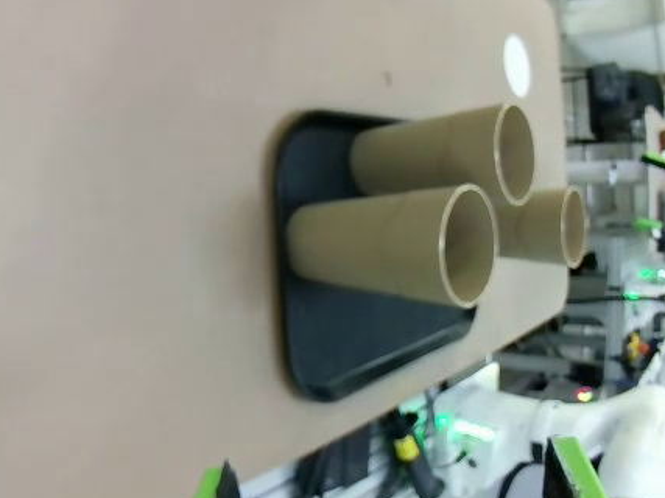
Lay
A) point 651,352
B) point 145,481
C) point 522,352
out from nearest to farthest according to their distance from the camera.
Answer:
point 145,481 < point 651,352 < point 522,352

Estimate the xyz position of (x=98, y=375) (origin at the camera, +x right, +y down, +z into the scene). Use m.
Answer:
(-0.157, 0.084, 0.352)

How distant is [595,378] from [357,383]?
251.9 cm

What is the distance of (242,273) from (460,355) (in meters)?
0.374

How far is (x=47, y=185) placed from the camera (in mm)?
322

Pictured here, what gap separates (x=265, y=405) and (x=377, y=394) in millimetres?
155

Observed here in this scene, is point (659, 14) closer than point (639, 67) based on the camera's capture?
Yes

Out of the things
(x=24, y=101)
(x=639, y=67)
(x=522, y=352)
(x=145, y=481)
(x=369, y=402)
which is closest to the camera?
(x=24, y=101)

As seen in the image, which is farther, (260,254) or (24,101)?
(260,254)

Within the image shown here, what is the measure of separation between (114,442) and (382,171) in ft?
1.048

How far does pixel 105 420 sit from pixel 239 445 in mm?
126

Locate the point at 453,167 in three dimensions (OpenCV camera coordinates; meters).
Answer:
(0.098, -0.067, 0.451)

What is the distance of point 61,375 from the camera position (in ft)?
1.085

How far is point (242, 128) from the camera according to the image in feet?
1.443

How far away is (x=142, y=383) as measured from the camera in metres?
0.378

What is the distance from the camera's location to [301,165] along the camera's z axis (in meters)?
0.487

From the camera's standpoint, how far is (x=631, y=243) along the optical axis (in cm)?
240.3

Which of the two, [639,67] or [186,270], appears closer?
[186,270]

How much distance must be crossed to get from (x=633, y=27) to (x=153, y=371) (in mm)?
3904

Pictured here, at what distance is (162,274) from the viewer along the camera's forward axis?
39.0 centimetres

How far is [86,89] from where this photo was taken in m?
0.338

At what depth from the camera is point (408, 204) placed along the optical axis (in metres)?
0.393

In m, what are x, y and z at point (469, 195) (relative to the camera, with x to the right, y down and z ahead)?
(0.100, -0.039, 0.406)
